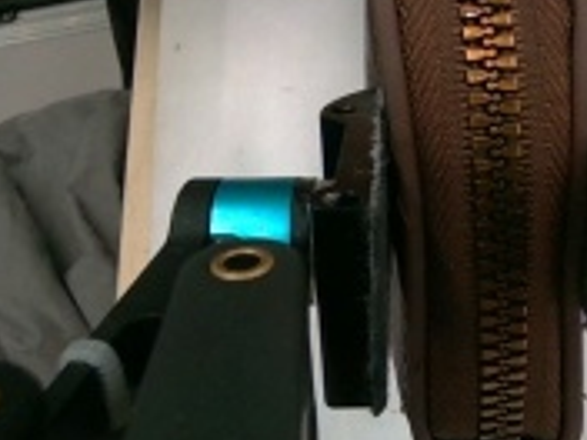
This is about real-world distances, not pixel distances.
Pixel column 151, row 138 to pixel column 468, row 221, how far? They're about 16.8 centimeters apart.
Is pixel column 78, row 51 less than 250 centimeters away from where the picture was taken? Write 1 for yes and 0 for no. 1
Is pixel column 495, row 165 in front of pixel column 195, row 155, as seen from the camera? Write 1 for yes and 0 for no. 1
Is it the case that pixel column 151, row 138 is closer to the camera than pixel column 468, row 221? Write 1 for yes and 0 for no. 0
Checking: how far is pixel column 495, row 165 from pixel column 195, row 155? Just about 15.6 centimeters.
